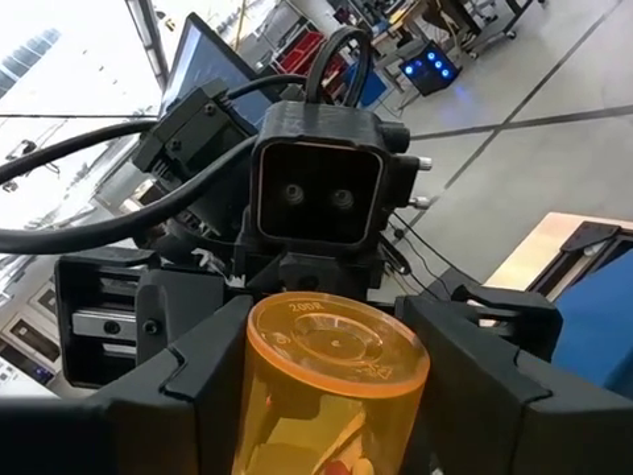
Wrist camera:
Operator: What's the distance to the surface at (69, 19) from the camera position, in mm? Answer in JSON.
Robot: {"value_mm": 3031}
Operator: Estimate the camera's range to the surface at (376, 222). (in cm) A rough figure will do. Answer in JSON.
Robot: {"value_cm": 16}
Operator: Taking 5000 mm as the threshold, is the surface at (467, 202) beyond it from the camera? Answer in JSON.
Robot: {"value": false}
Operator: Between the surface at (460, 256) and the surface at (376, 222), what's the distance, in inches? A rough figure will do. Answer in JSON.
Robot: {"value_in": 98}
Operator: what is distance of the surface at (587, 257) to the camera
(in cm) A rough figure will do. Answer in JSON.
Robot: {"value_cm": 67}
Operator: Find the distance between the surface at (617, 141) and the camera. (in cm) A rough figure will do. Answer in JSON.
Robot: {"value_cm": 230}
